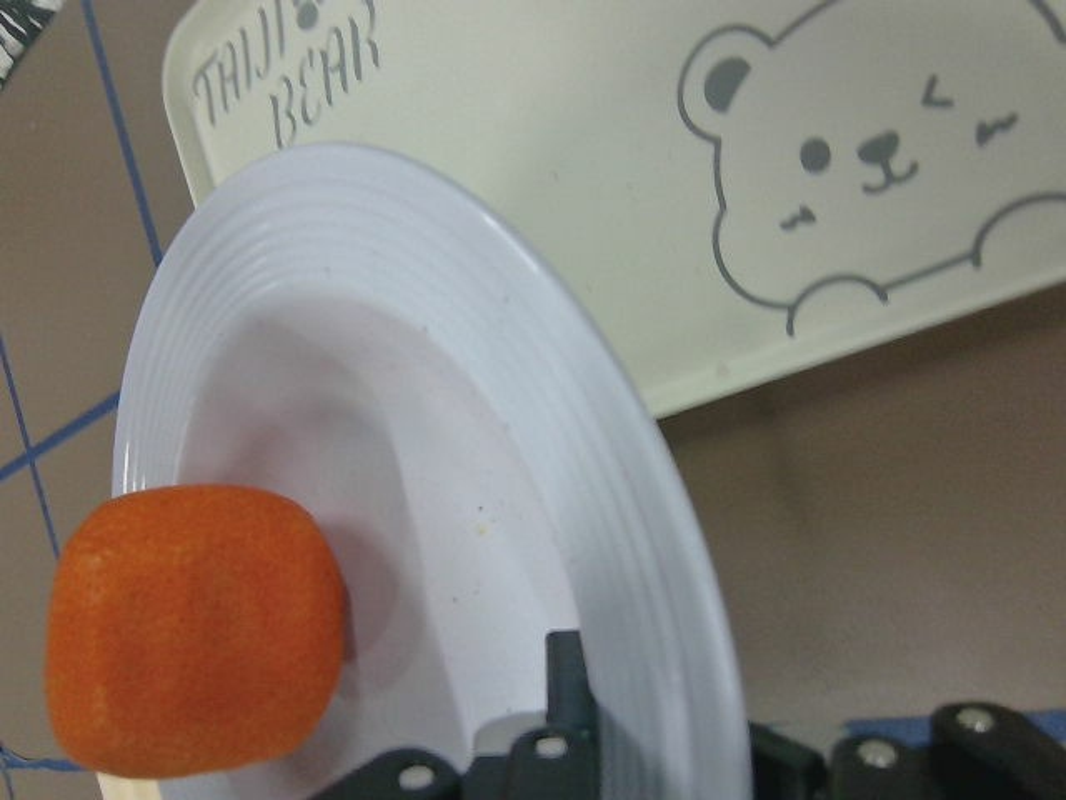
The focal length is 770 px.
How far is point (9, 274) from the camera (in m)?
0.57
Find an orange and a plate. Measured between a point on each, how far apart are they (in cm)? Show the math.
Orange: at (194, 659), depth ≈ 20.9 cm
Plate: at (353, 349), depth ≈ 17.5 cm
Gap in the image plane ≈ 9.6 cm
Depth gap = 20.9 - 17.5 = 3.4 cm
Distance = √(gap in the image plane² + depth gap²) = √(9.6² + 3.4²) = 10.2 cm
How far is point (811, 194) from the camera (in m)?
0.24
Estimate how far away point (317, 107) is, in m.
0.36
